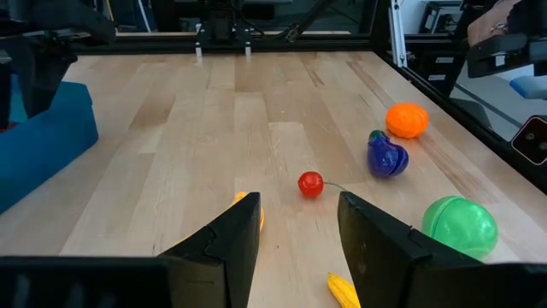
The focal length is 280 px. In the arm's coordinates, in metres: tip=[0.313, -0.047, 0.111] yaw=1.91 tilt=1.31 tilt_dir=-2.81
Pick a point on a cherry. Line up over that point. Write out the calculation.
Cherry: pixel (311, 183)
Going straight down, the gripper lands: below the picture
Error right in the picture: about 0.025 m
Error up in the picture: about 0.123 m
Picture right, in the arm's axes = (cos(yaw), sin(yaw)) = (cos(1.91), sin(1.91)) = (-0.333, 0.943)
Picture up, in the arm's axes = (-sin(yaw), cos(yaw)) = (-0.943, -0.333)
Move = error right * picture right + error up * picture up = 0.025 * (-0.333, 0.943) + 0.123 * (-0.943, -0.333) = (-0.124, -0.017) m
New position = tip + move = (0.313, -0.047) + (-0.124, -0.017) = (0.189, -0.064) m
Distance to move = sqrt((-0.124)^2 + (-0.017)^2) = 0.125 m
Lined up to begin with (within 0.02 m)? 0.125 >= 0.02, so no
